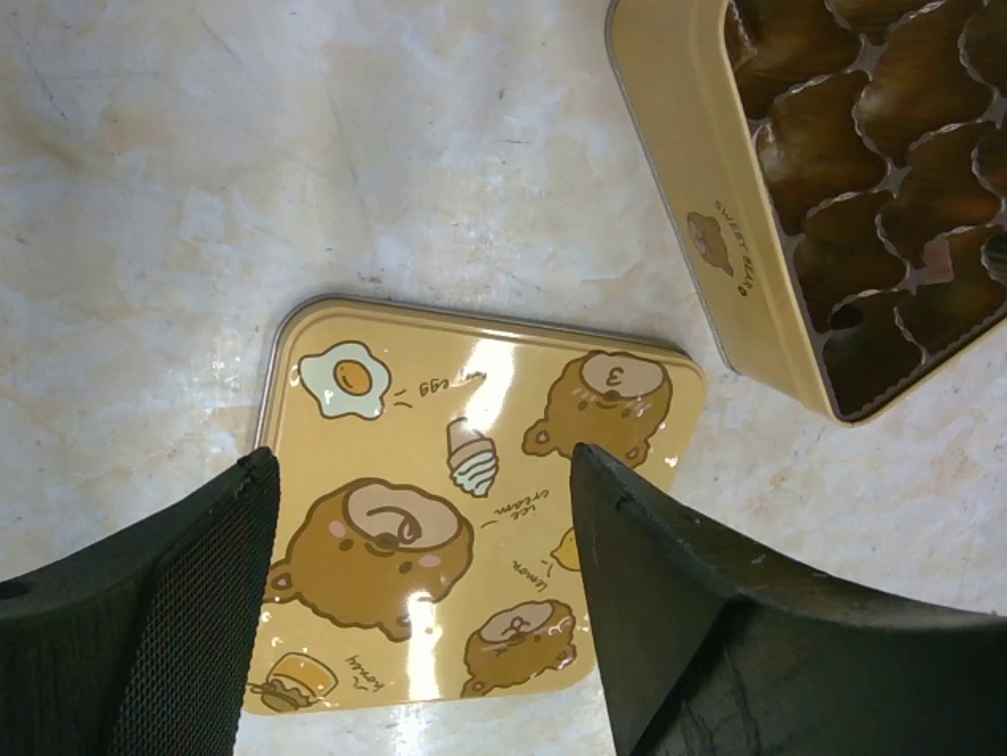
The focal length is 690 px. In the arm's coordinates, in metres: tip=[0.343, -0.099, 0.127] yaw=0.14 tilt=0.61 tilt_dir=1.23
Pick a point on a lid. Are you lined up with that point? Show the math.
Lid: pixel (435, 406)
Spot straight below the gripper: (337, 339)
Gap right in the image ≈ 0.036 m
Gap up in the image ≈ -0.029 m
Image right, in the arm's axes = (cos(yaw), sin(yaw)) = (cos(0.14), sin(0.14)) = (0.990, 0.140)
Image up, in the arm's axes = (-sin(yaw), cos(yaw)) = (-0.140, 0.990)
Move = gap right * image right + gap up * image up = 0.036 * (0.990, 0.140) + (-0.029) * (-0.140, 0.990) = (0.040, -0.024) m
Target = tip + move = (0.343, -0.099) + (0.040, -0.024) = (0.383, -0.123) m
Length of the move = sqrt(0.040^2 + (-0.024)^2) = 0.047 m
Lined up (within 0.02 m)? 0.047 >= 0.02, so no
